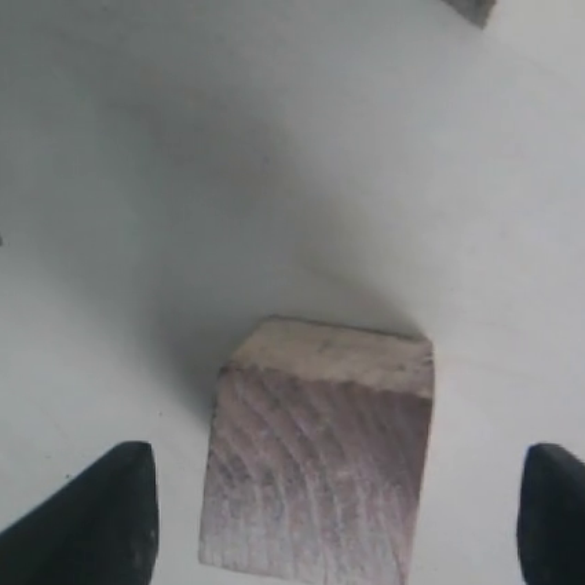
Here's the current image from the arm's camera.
The depth of the largest cube at column 321, row 419 is 0.119 meters.
In the plane perpendicular to the gripper's axis, the tool must move to align with the largest cube at column 321, row 419 by 0.002 meters left and 0.011 meters up.
